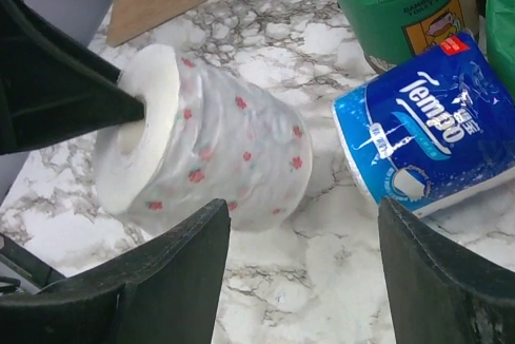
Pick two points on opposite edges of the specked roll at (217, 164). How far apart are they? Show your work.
Physical span ≈ 13.5 cm
Edges: (117, 125), (301, 198)
Span in the image = √((301 − 117)² + (198 − 125)²) = 198 px
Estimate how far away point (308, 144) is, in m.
0.31
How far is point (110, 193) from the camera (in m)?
0.26
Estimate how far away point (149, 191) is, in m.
0.23
